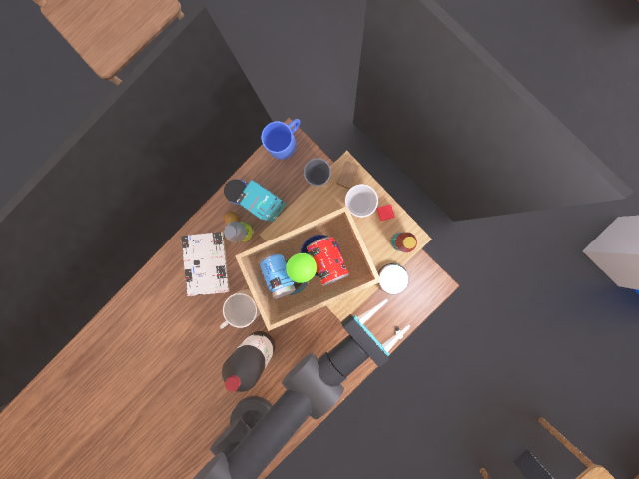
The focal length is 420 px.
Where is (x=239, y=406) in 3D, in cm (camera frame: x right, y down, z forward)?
(-22.3, 46.3, 117.6)

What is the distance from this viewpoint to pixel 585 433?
6.786 ft

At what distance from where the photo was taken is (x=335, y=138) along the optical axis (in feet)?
6.949

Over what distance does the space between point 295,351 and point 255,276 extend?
0.264 m

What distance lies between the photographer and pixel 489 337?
2.088 meters

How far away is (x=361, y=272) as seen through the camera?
1.186 m

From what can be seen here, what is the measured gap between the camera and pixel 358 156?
2.113 meters

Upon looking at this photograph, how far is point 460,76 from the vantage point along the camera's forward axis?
954 mm

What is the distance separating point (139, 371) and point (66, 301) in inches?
23.30

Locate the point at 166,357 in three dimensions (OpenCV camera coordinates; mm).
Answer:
(-441, 340, 1221)

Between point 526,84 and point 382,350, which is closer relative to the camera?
point 382,350

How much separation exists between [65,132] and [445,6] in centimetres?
202.2

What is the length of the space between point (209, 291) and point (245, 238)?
0.205 metres

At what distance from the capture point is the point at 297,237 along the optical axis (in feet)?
3.920

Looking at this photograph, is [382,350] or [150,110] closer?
[382,350]

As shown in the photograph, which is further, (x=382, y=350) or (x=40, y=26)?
(x=40, y=26)

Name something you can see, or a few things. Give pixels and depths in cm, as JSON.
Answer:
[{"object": "mug", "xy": [280, 139], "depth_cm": 119.6}, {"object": "cup", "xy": [317, 172], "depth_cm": 119.0}, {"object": "can", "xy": [327, 260], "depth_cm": 104.2}]

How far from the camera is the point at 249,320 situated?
3.934ft
